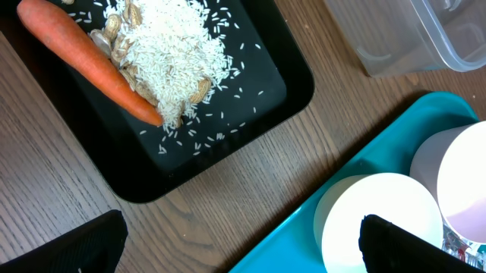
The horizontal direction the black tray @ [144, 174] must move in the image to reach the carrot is left.
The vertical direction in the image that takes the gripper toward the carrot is up.
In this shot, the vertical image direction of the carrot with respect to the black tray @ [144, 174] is up.
